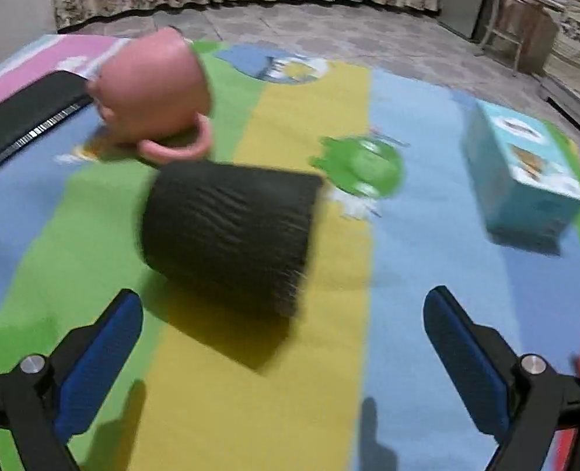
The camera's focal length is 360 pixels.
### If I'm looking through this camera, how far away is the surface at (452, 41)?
Approximately 198.7 centimeters.

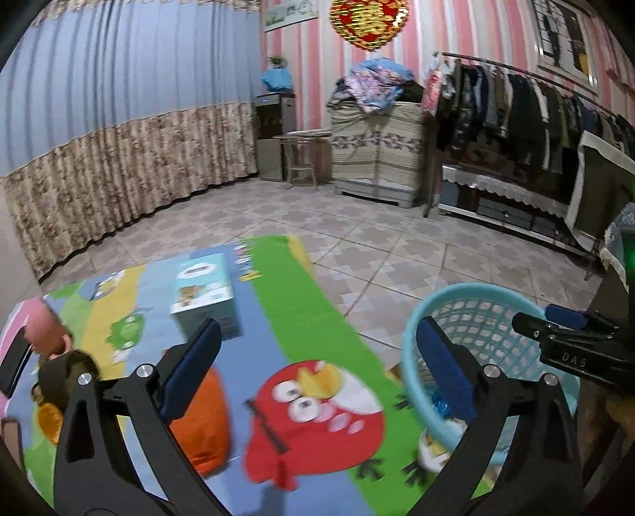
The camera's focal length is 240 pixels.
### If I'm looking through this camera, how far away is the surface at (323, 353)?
Approximately 23.6 centimeters.

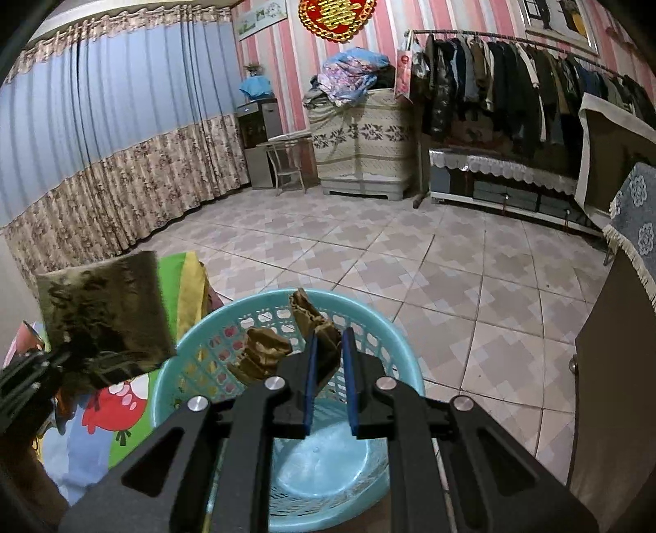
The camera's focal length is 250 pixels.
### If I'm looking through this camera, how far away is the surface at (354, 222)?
Approximately 160.5 centimeters.

